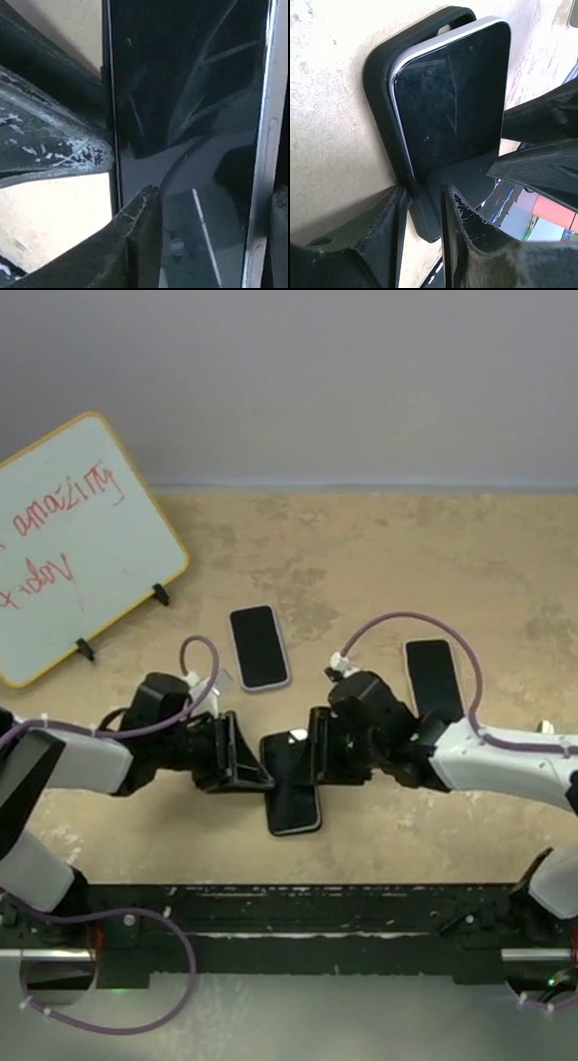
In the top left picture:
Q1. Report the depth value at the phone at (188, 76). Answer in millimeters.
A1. 143 mm.

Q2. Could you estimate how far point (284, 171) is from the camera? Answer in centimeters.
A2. 14.9 cm.

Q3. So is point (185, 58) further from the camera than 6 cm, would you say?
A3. Yes.

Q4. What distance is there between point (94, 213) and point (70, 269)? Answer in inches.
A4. 5.8 in.

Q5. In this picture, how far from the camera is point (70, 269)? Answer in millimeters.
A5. 89 mm.

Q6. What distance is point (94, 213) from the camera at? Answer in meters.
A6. 0.237 m.

